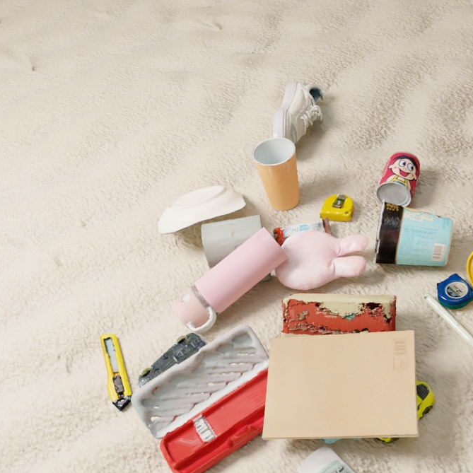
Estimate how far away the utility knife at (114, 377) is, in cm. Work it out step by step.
Edge pixels: (107, 334), (122, 410)
Actual span parallel to the image plane ≈ 12.3 cm
Apparent span = √((122 − 107)² + (410 − 334)²) = 77 px
Focal length ≈ 650 px
Distance from the camera = focal length × actual span / apparent span = 650 × 12.3 / 77 = 103.8 cm
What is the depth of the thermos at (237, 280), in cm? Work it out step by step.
Edge pixels: (182, 323), (275, 239)
Actual span parallel to the image plane ≈ 20.1 cm
Apparent span = √((275 − 182)² + (323 − 239)²) = 125 px
Distance from the camera = focal length × actual span / apparent span = 650 × 20.1 / 125 = 104.5 cm
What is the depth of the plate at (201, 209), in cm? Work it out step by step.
Edge pixels: (157, 224), (243, 195)
Actual span parallel to the image plane ≈ 16.6 cm
Apparent span = √((243 − 157)² + (224 − 195)²) = 91 px
Distance from the camera = focal length × actual span / apparent span = 650 × 16.6 / 91 = 118.6 cm
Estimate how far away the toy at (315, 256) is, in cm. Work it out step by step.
Edge pixels: (279, 265), (363, 271)
Actual span parallel to the image plane ≈ 14.2 cm
Apparent span = √((363 − 279)² + (271 − 265)²) = 84 px
Distance from the camera = focal length × actual span / apparent span = 650 × 14.2 / 84 = 109.9 cm
